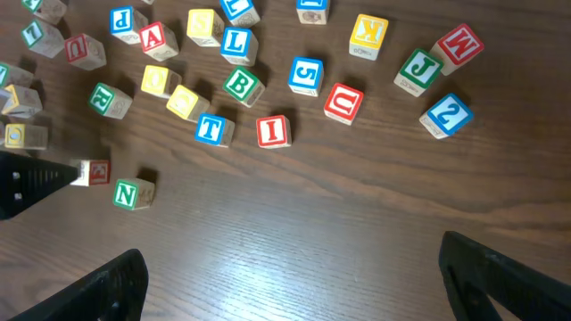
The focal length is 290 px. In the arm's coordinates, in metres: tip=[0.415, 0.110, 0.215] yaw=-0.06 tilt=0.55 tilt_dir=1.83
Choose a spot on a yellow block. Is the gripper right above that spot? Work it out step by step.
Yellow block: at (369, 30)
Going straight down, the gripper lands at: (322, 209)
Offset right in the picture: about 0.050 m
Offset up in the picture: about 0.175 m
Picture right, in the arm's axes = (cos(yaw), sin(yaw)) = (cos(-0.06), sin(-0.06)) = (0.998, -0.060)
Picture up, in the arm's axes = (-sin(yaw), cos(yaw)) = (0.060, 0.998)
Move = offset right * picture right + offset up * picture up = 0.050 * (0.998, -0.060) + 0.175 * (0.060, 0.998) = (0.060, 0.172) m
Goal = tip + move = (0.415, 0.110) + (0.060, 0.172) = (0.475, 0.282) m
Distance to move = sqrt(0.060^2 + 0.172^2) = 0.182 m
Lined up (within 0.02 m)? 0.182 >= 0.02, so no
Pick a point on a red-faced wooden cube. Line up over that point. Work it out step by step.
Red-faced wooden cube: at (84, 48)
Going straight down, the gripper lands at: (322, 209)
Offset right in the picture: about -0.280 m
Offset up in the picture: about 0.189 m
Picture right, in the arm's axes = (cos(yaw), sin(yaw)) = (cos(-0.06), sin(-0.06)) = (0.998, -0.060)
Picture up, in the arm's axes = (-sin(yaw), cos(yaw)) = (0.060, 0.998)
Move = offset right * picture right + offset up * picture up = -0.280 * (0.998, -0.060) + 0.189 * (0.060, 0.998) = (-0.268, 0.205) m
Goal = tip + move = (0.415, 0.110) + (-0.268, 0.205) = (0.147, 0.315) m
Distance to move = sqrt((-0.268)^2 + 0.205^2) = 0.337 m
Lined up to begin with (within 0.02 m)? 0.337 >= 0.02, so no
